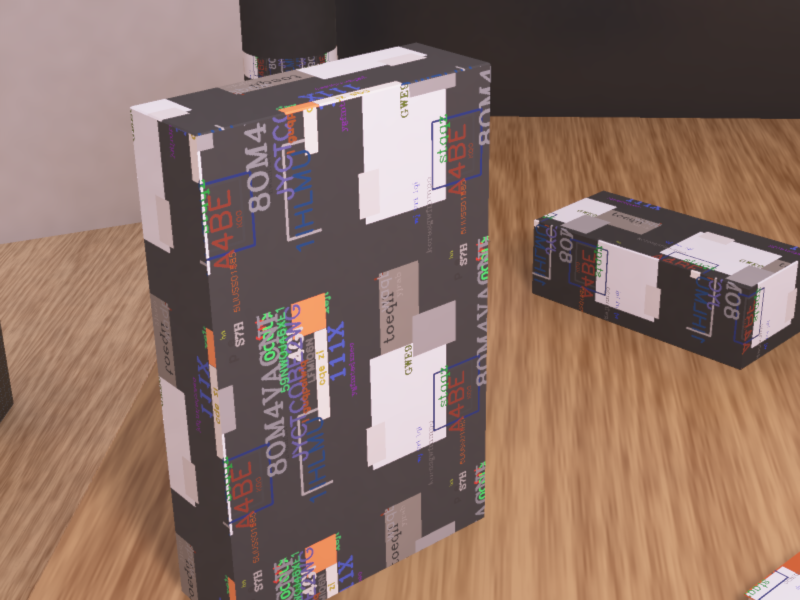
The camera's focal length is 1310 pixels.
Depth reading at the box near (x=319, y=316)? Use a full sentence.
The box near (x=319, y=316) has a depth from the camera of 65.6 centimeters.
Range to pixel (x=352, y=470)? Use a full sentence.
Pixel (x=352, y=470) appears at a camera distance of 70.7 centimeters.
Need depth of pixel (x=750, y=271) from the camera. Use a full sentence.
From where the picture was taken, pixel (x=750, y=271) is about 95.9 centimeters away.
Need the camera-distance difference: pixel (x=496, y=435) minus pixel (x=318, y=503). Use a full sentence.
The range offset of pixel (x=496, y=435) beyond pixel (x=318, y=503) is 18.5 centimeters.
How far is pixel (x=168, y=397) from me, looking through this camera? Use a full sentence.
Measured from the camera, pixel (x=168, y=397) is 67.5 centimeters away.
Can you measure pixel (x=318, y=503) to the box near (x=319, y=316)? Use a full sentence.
The real-world distance between pixel (x=318, y=503) and the box near (x=319, y=316) is approximately 10.9 centimeters.
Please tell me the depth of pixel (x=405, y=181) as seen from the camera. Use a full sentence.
The estimated depth of pixel (x=405, y=181) from the camera is 66.4 centimeters.
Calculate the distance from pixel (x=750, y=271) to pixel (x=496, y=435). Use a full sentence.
In the real scene, pixel (x=750, y=271) and pixel (x=496, y=435) are separated by 23.4 centimeters, point to point.
